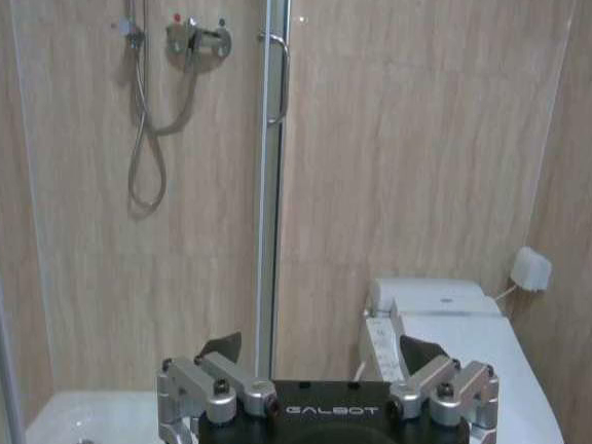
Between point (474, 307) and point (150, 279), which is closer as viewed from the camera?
point (474, 307)

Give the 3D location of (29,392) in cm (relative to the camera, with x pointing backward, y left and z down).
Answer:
(-126.0, 98.6, 47.3)

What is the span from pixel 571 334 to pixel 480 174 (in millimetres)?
563

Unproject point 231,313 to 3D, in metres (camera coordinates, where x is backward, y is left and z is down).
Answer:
(-1.385, 0.261, 0.283)

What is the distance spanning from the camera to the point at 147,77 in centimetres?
120.6

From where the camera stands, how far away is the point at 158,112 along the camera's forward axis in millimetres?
1229

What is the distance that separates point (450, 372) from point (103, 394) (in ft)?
5.216

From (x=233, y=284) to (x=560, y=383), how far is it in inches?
51.59

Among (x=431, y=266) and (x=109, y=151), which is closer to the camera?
(x=109, y=151)

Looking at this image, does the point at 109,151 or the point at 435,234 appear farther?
the point at 435,234

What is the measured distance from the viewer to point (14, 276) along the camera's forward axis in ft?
3.882

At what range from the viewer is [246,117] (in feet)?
4.135

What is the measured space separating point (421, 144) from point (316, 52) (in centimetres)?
50.0

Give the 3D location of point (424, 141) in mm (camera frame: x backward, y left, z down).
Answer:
(-1342, -521, -243)

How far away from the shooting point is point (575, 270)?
1225mm

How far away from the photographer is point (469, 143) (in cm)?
136.0

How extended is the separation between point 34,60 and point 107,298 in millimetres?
670

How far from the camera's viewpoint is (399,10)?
1.245 meters

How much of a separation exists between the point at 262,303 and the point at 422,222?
2.613 ft

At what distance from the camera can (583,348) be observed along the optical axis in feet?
3.859

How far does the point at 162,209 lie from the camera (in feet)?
4.235
